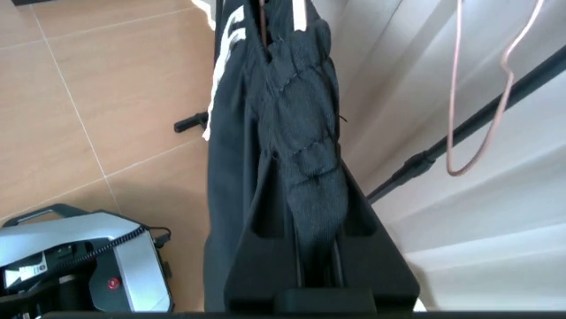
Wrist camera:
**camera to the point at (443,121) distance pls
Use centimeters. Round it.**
75

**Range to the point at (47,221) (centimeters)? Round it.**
83

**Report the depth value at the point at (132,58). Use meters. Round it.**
1.45

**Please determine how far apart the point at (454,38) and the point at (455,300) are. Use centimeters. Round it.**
87

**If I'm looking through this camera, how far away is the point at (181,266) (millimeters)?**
1091

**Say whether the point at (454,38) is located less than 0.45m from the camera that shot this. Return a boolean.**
False

